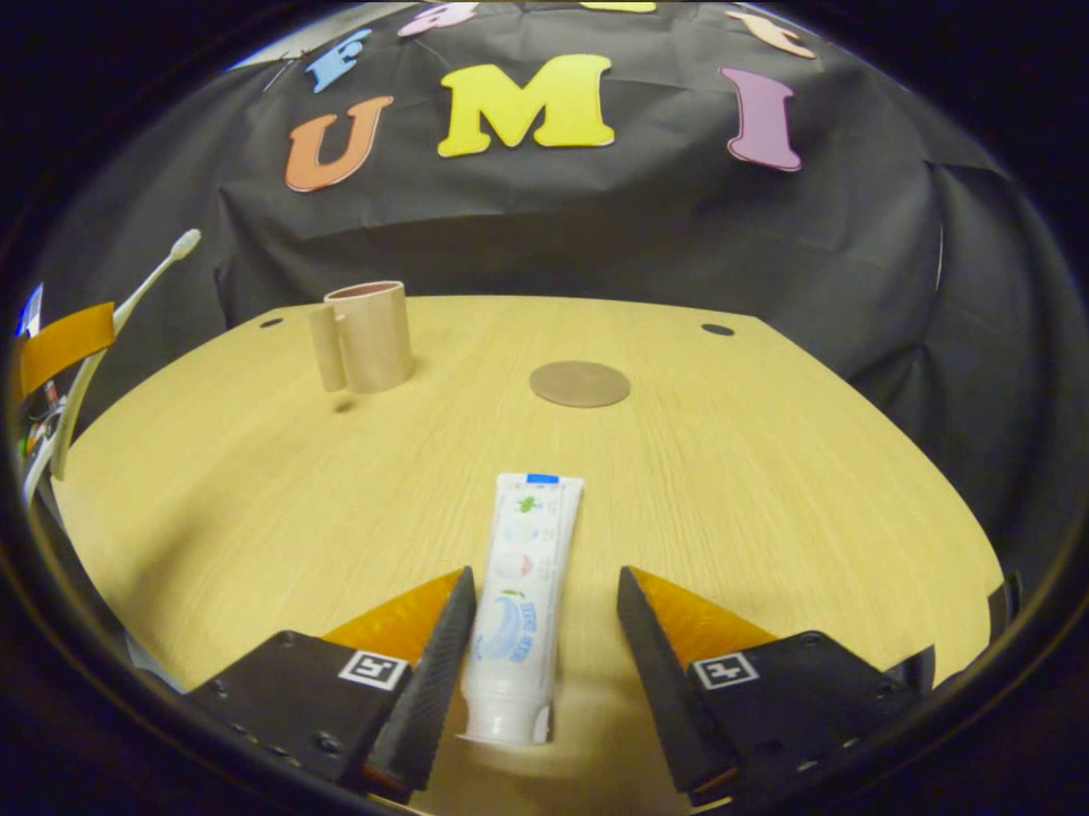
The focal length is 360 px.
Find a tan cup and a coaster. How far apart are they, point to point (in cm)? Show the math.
Tan cup: at (360, 321), depth ≈ 26.7 cm
Coaster: at (576, 383), depth ≈ 32.9 cm
Difference in the image plane ≈ 19.3 cm
Depth difference = 32.9 − 26.7 = 6.2 cm
Distance = √(difference in the image plane² + depth difference²) = √(19.3² + 6.2²) = 20.3 cm
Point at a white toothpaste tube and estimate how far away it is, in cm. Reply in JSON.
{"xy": [535, 506], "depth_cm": 18.0}
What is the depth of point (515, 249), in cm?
65.3
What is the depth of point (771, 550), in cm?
16.6
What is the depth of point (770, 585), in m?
0.146
